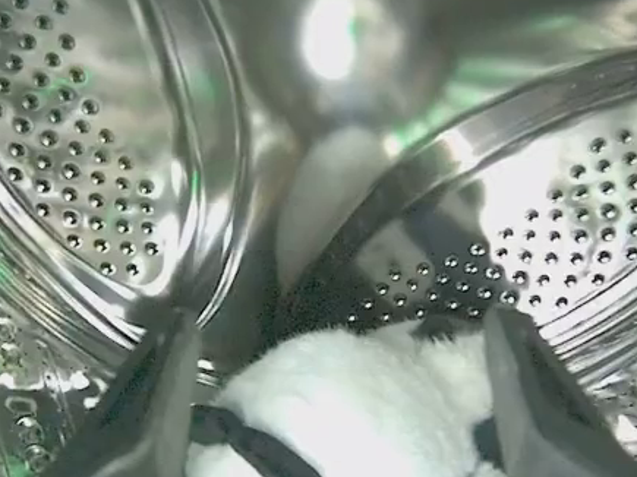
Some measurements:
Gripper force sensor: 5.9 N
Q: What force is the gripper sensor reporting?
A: The gripper force sensor reports 5.9 N.
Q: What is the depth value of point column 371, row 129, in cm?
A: Roughly 41.6 cm from the viewpoint.
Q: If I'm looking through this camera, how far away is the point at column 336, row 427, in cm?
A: It's 32.6 cm away.
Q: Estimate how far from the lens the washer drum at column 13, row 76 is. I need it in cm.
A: About 41.0 cm from the camera.
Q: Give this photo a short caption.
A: Gripper and fluffy white item in metal drum
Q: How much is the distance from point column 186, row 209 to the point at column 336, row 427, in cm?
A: Just about 18.7 cm.
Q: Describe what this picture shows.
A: A gripper's two grey fingers are around a fluffy white item with dark parts inside a shiny metal drum with rows of small holes.
